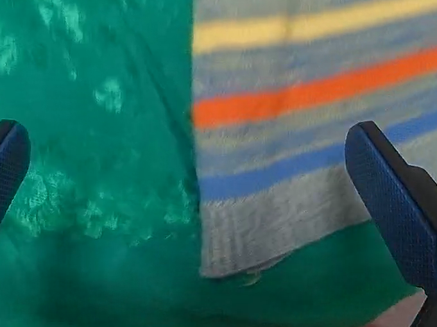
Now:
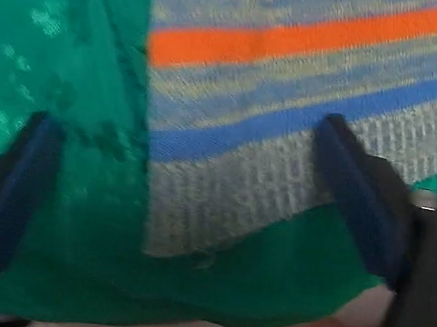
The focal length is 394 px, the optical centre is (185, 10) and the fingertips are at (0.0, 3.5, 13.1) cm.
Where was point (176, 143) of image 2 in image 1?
[220, 186]
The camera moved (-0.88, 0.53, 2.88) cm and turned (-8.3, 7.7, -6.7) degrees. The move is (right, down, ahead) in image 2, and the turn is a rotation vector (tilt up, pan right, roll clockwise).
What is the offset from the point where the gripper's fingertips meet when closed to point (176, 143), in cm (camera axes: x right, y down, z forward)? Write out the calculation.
Match in image 1: (220, 186)
Lens distortion: large, but it mostly cancels out here
Corrected for the turn = (220, 186) rotated by (8.3, -7.7, 6.7) degrees = (150, 121)
Parallax in x = 150 − 176 = -26 px
Pixels from centre = 150 − 185 = -35 px
Depth = (focal length × move right − pixels from centre × move ahead) ÷ parallax = (394 × (-0.88) − (-35) × 2.88) ÷ (-26) = (-346.72 − (-100.8)) ÷ (-26) = -245.92 ÷ (-26) = 9.5 cm
Right of the camera = (x − centre x) × depth ÷ focal length = (176 − 185) × 9.5 ÷ 394 = -0.2 cm
Down from the camera = (y − centre y) × depth ÷ focal length = (143 − 10) × 9.5 ÷ 394 = 3.2 cm
Offset = (right, down, depth) − fingertips = (-0.2, 3.2, 9.5) − (0.0, 3.5, 13.1) = (-0.2, -0.3, -3.6) cm
Between the fingers? maybe
